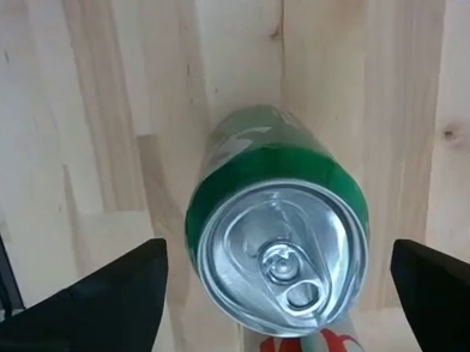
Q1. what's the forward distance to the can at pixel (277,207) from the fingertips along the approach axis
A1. 1.1 centimeters more.

